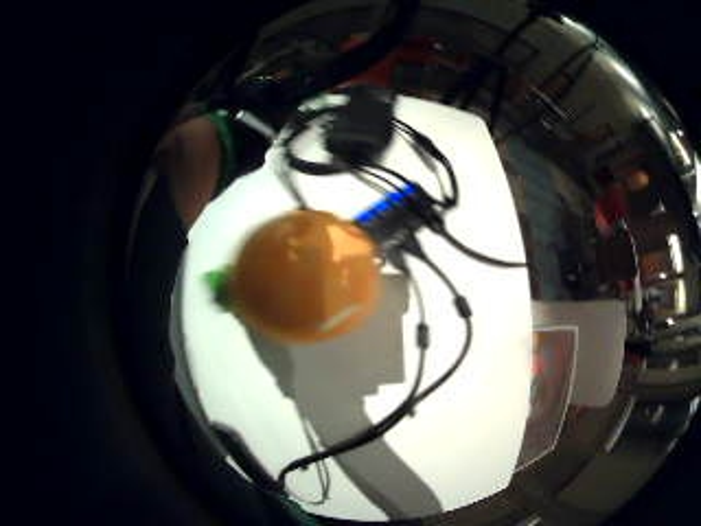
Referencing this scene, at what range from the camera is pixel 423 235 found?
8.17 inches

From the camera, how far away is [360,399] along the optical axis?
0.459ft

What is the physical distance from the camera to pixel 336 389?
0.14 metres

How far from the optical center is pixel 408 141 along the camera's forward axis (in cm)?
26.2
